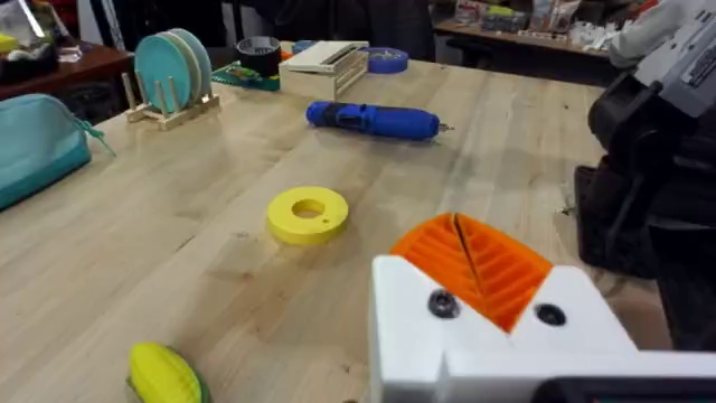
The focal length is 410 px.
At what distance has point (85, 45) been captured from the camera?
1.37 metres

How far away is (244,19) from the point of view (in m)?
2.89

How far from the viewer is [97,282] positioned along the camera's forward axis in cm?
38.0

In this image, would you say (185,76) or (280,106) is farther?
(280,106)

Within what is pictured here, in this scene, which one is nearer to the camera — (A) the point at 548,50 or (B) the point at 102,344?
(B) the point at 102,344

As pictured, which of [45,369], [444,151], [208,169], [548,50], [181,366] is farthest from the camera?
[548,50]

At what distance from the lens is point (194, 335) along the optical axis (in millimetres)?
335

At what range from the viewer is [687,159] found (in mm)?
373

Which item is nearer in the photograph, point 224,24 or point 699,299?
point 699,299

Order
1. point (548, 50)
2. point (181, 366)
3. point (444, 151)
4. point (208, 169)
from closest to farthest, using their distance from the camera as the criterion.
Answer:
point (181, 366) → point (208, 169) → point (444, 151) → point (548, 50)

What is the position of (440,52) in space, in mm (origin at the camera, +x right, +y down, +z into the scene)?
(456, -820, 2178)

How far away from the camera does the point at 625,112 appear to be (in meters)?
0.36

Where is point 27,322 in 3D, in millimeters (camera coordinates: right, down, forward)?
(-275, 99, 342)

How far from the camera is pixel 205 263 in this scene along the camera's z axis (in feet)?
1.32

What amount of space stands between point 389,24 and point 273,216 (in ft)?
4.89

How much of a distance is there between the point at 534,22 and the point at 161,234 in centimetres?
201.9

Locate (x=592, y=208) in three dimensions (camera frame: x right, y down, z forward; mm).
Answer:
(261, 3, 448)

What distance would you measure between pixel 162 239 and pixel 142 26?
236.9cm

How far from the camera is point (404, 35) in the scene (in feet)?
5.60

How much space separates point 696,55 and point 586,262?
0.664 feet

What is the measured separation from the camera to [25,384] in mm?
298

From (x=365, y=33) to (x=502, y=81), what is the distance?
1.17 m

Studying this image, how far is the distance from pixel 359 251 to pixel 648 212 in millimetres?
298
